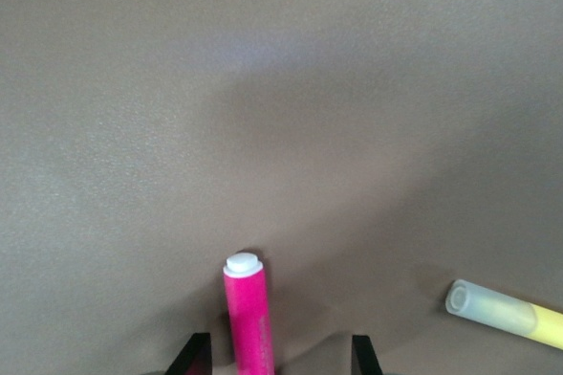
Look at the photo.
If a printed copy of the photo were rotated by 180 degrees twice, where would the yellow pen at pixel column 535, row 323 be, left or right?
right
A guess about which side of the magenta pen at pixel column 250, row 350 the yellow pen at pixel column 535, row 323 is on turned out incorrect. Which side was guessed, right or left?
left
